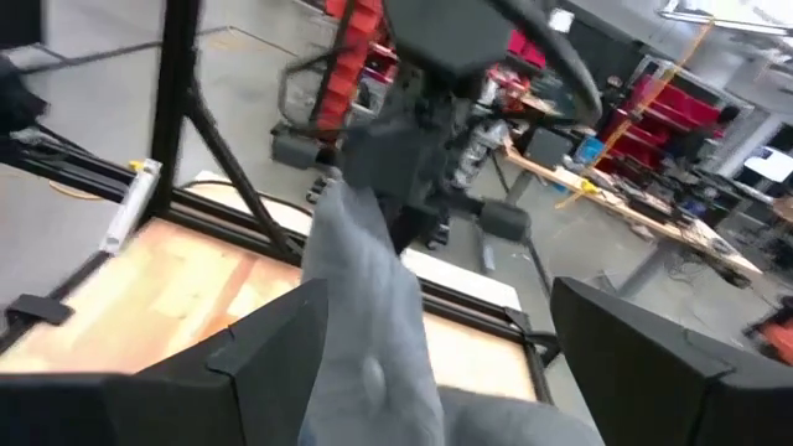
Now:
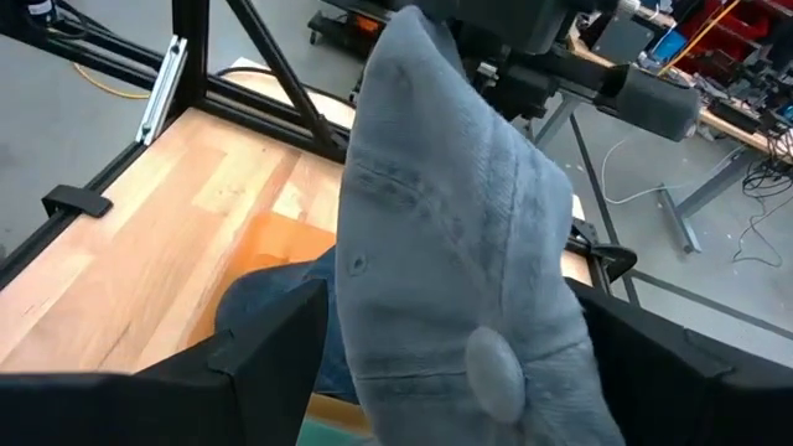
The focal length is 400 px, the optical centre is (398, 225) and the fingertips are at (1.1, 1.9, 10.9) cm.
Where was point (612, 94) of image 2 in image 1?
[478, 216]
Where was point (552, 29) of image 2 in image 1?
[421, 191]
